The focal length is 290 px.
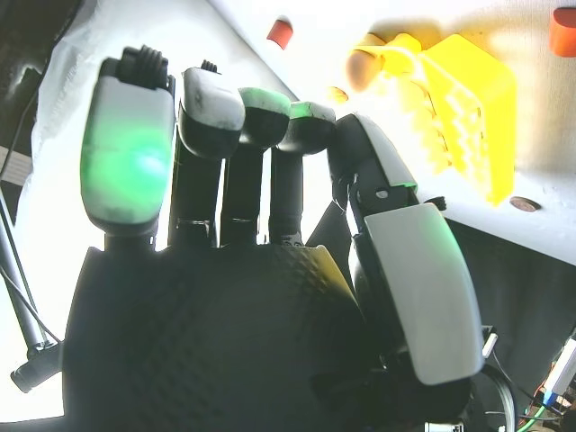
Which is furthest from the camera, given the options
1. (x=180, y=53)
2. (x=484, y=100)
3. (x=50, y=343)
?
(x=180, y=53)

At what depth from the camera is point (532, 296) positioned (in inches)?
26.96

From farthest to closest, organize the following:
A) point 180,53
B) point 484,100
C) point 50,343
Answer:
point 180,53 > point 50,343 > point 484,100

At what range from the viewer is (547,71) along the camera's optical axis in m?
0.240

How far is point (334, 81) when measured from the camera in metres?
0.469

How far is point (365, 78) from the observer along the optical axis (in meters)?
0.318

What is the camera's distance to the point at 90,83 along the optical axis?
0.413 metres

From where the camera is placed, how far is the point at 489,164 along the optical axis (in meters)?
0.306

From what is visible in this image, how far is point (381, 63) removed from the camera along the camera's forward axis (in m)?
0.314

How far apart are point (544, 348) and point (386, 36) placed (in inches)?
31.73

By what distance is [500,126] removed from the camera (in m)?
0.260

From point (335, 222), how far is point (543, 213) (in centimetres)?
48.0

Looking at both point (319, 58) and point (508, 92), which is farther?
point (319, 58)

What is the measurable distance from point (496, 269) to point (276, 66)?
0.739 metres

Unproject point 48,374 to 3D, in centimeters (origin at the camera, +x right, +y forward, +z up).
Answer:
(-26.8, 29.9, -16.6)

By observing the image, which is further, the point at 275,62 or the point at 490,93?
the point at 275,62

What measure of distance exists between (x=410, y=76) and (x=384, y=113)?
0.072m

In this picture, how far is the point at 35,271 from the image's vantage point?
413 mm

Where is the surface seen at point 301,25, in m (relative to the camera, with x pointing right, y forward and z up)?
(0.014, 0.383, 0.273)

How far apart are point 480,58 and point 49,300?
2.050 feet

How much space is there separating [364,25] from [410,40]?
0.198ft

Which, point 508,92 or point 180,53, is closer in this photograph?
point 508,92

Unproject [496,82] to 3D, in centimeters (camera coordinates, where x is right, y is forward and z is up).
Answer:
(17.1, 22.9, 11.8)
